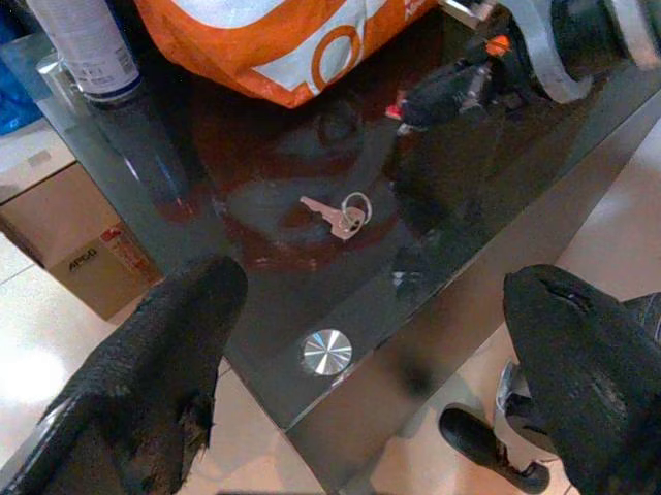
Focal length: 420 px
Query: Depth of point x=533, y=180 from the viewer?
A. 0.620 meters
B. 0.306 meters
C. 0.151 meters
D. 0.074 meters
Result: B
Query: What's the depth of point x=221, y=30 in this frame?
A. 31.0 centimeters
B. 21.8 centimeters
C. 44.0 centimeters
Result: A
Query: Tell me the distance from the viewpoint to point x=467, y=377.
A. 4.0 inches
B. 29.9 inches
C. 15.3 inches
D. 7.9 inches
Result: B
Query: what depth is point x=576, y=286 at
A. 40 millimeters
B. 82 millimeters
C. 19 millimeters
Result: B
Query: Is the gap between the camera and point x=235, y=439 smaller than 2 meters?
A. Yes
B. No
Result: A
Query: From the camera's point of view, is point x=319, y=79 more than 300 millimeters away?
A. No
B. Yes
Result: B
